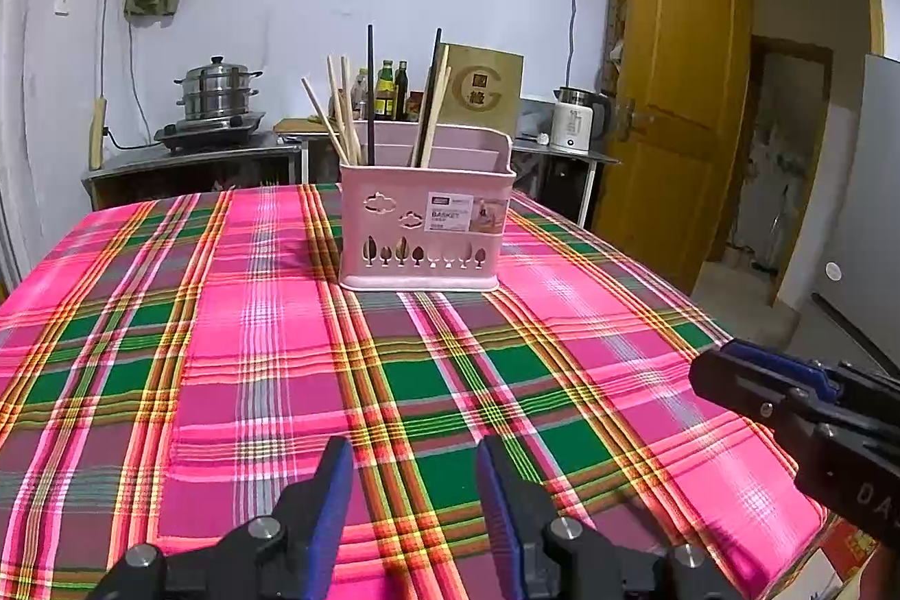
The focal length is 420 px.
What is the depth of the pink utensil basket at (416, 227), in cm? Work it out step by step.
True size: about 13.9 cm
Edges: (342, 206), (508, 208)
Size in pixels = sqrt((508 - 342)^2 + (208 - 206)^2) = 166 px
Distance = focal length * true size / size in pixels = 420 * 13.9 / 166 = 35.2 cm
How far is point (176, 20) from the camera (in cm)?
110.9
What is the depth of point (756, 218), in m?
2.708
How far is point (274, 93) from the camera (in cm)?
139.7
